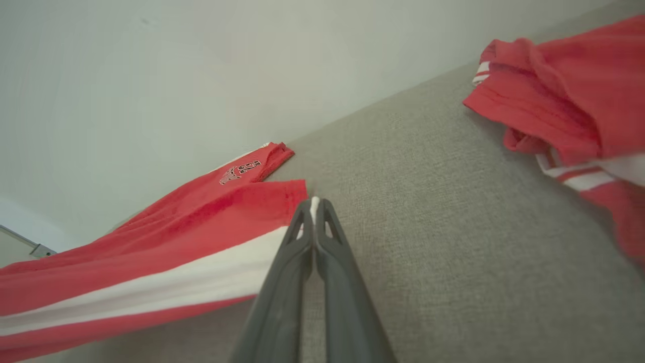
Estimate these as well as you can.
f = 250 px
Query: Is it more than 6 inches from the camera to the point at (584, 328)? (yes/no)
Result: No
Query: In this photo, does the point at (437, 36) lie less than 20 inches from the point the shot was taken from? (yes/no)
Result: Yes
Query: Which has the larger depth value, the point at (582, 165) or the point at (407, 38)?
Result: The point at (407, 38)
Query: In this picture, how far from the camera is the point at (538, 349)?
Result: 3.7 inches
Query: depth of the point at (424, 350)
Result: 4.4 inches
